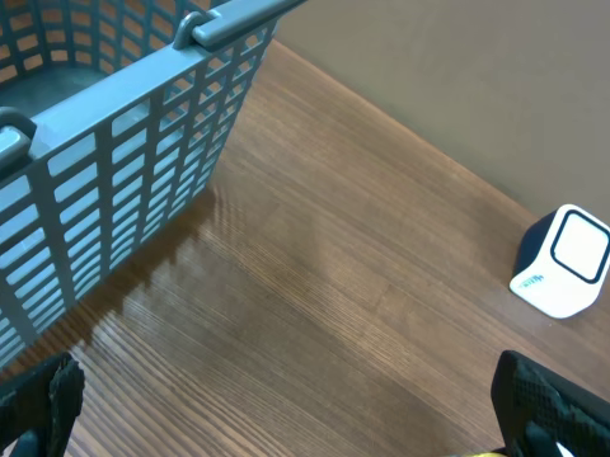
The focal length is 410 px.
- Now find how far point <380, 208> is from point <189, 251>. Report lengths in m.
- That's roughly 0.263 meters.
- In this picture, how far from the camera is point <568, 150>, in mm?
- Roughly 599 millimeters from the viewpoint.
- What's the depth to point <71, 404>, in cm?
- 9.1 centimeters, roughly.
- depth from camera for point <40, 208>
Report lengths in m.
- I'd estimate 0.189 meters.
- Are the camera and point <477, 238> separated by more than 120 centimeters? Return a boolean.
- false
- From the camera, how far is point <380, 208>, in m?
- Maybe 0.561 meters.
